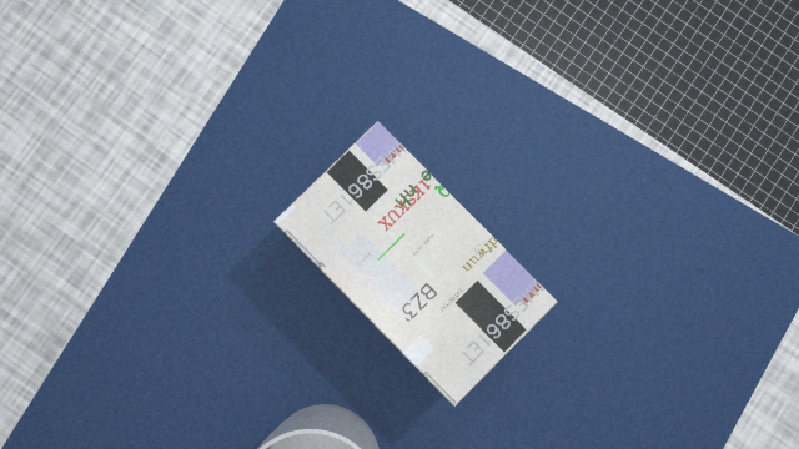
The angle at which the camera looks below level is 86 degrees.
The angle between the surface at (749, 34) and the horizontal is 0 degrees.
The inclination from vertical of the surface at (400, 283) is 90 degrees.
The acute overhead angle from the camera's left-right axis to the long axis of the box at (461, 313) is 45 degrees.
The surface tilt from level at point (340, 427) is 88 degrees.
